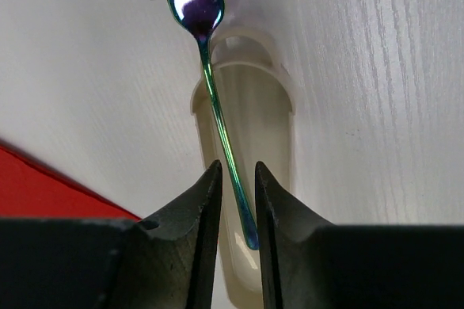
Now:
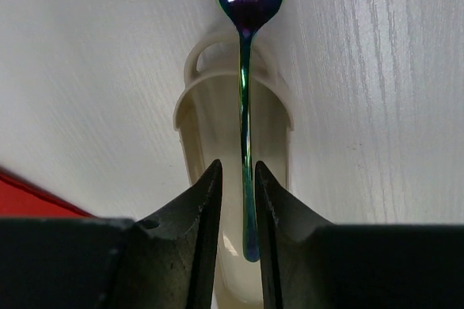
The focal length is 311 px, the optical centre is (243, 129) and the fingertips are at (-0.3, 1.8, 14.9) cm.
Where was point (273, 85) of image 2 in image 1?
[277, 74]
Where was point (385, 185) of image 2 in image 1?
[383, 170]
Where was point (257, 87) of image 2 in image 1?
[265, 76]
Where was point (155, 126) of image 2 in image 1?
[173, 116]
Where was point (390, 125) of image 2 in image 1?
[384, 112]
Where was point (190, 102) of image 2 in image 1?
[205, 93]
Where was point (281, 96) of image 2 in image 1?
[284, 84]
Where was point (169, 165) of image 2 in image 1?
[185, 153]
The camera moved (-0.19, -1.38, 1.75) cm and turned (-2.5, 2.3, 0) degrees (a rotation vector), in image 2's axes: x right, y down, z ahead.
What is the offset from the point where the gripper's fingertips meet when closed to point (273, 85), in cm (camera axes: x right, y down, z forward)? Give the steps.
In image 1: (277, 74)
Lens distortion: small
Without the rotation = (277, 74) rotated by (2.5, -2.3, 0) degrees = (265, 60)
Parallax in y = 60 - 85 = -25 px
Pixels from centre = 60 - 129 = -69 px
Depth = (focal length · move down - pixels from centre · move ahead) / parallax = (311 · (-1.38) - (-69) · 1.75) / (-25) = (-429.18 - (-120.75)) / (-25) = -308.43 / (-25) = 12.3 cm
Right of the camera = (x - centre x) · depth / focal length = (273 - 243) · 12.3 / 311 = 1.2 cm
Down from the camera = (y - centre y) · depth / focal length = (85 - 129) · 12.3 / 311 = -1.7 cm
Offset = (right, down, depth) - fingertips = (1.2, -1.7, 12.3) - (-0.3, 1.8, 14.9) = (1.5, -3.5, -2.6) cm
If I closed now, would that point be between the fingertips? no
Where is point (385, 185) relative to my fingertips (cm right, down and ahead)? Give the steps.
In image 1: (383, 170)
Lens distortion: small
Without the rotation = (383, 170) rotated by (2.5, -2.3, 0) degrees = (368, 156)
Parallax in y = 156 - 185 = -29 px
Pixels from centre = 156 - 129 = 27 px
Depth = (focal length · move down - pixels from centre · move ahead) / parallax = (311 · (-1.38) - 27 · 1.75) / (-29) = (-429.18 - 47.25) / (-29) = -476.43 / (-29) = 16.4 cm
Right of the camera = (x - centre x) · depth / focal length = (385 - 243) · 16.4 / 311 = 7.5 cm
Down from the camera = (y - centre y) · depth / focal length = (185 - 129) · 16.4 / 311 = 3.0 cm
Offset = (right, down, depth) - fingertips = (7.5, 3.0, 16.4) - (-0.3, 1.8, 14.9) = (7.8, 1.2, 1.5) cm
If I closed now, would that point be between the fingertips? no
